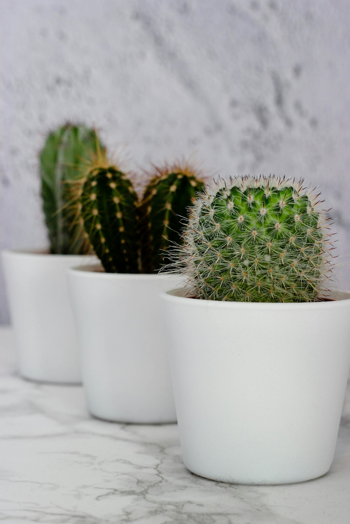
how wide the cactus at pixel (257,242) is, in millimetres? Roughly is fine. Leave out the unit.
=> 58
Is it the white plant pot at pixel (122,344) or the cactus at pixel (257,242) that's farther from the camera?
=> white plant pot
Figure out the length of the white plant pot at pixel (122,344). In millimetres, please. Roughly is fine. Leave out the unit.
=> 71
